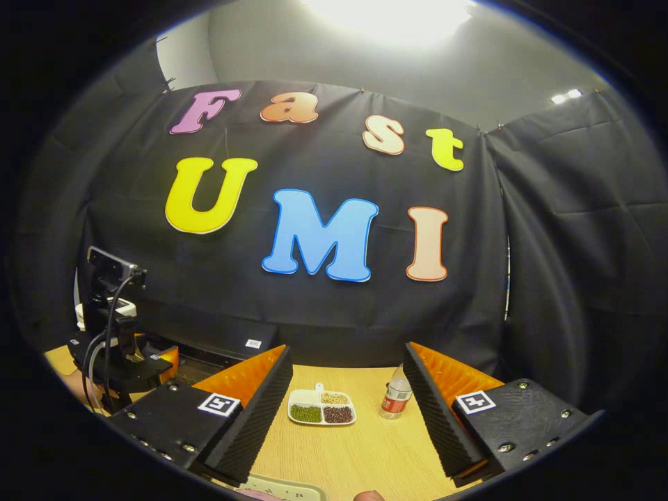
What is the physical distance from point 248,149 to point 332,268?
21.80 inches

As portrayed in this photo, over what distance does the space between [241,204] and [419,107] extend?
97.8 cm

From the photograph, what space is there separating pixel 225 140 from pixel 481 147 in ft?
3.759

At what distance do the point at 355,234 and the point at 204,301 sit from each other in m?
0.535

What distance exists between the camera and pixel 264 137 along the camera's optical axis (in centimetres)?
68.2

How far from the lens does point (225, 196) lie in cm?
63.9

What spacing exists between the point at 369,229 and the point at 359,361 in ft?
1.608

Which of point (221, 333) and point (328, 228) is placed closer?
point (221, 333)

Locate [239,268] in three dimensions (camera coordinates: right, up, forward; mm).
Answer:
(-286, -61, 626)

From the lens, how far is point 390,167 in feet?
2.416

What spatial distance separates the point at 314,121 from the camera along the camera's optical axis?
2.372 ft

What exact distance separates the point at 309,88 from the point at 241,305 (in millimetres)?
1048

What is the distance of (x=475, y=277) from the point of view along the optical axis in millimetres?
715

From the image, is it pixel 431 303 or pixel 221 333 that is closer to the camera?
pixel 221 333

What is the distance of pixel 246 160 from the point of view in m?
0.662

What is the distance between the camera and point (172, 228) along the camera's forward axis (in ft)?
1.981

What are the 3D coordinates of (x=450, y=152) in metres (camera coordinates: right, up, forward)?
(0.507, 0.501, 0.800)

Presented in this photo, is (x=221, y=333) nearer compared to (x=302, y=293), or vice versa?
(x=221, y=333)

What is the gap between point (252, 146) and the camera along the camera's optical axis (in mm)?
671

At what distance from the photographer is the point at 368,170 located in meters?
0.719

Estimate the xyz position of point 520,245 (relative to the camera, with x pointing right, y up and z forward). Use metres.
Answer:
(0.727, 0.030, 0.650)
